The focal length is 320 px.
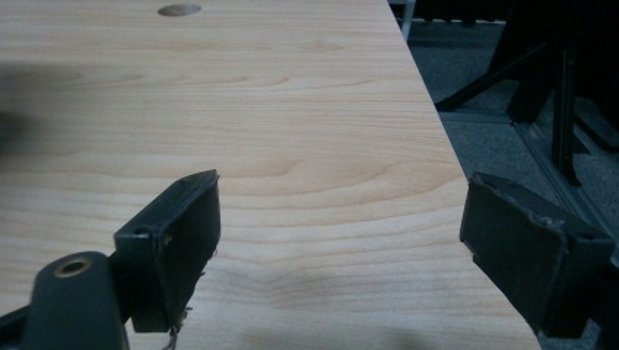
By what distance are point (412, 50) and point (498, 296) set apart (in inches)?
73.11

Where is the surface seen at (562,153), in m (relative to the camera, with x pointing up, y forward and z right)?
(0.072, 1.098, 0.885)

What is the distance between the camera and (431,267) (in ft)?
0.45

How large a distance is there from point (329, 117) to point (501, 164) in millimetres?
1140

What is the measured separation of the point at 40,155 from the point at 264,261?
15.7 centimetres

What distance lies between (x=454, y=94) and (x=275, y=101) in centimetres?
128.1

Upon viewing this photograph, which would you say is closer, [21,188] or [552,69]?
[21,188]

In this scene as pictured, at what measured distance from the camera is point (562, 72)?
1.03 metres

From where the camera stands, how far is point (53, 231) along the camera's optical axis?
14.8 cm

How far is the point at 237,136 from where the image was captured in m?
0.20

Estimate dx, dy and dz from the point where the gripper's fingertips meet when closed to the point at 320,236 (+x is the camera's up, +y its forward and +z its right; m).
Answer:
(-0.022, 0.035, -0.004)

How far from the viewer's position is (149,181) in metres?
0.17

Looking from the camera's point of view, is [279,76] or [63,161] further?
[279,76]

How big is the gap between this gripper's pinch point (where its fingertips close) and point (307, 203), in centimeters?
5.1

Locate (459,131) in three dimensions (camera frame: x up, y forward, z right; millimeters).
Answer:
(171, 1265, 600)

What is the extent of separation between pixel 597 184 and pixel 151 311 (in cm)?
142.5

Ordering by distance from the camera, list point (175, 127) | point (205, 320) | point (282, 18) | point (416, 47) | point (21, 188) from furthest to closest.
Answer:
1. point (416, 47)
2. point (282, 18)
3. point (175, 127)
4. point (21, 188)
5. point (205, 320)

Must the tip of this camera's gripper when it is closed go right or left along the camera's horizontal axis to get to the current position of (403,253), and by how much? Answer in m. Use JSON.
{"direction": "right", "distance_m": 0.033}

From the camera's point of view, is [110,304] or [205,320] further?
[205,320]

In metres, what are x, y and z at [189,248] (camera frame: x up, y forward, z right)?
(-0.018, 0.076, -0.029)

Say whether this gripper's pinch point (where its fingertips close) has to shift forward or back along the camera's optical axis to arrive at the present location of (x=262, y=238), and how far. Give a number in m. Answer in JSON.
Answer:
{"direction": "forward", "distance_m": 0.034}

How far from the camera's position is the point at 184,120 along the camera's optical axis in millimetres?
214

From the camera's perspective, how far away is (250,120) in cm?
21.4

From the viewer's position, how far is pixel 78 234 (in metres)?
0.15

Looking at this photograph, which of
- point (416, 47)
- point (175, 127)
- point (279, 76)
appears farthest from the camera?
point (416, 47)

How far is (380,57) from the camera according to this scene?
11.23 inches

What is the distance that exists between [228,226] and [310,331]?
61mm
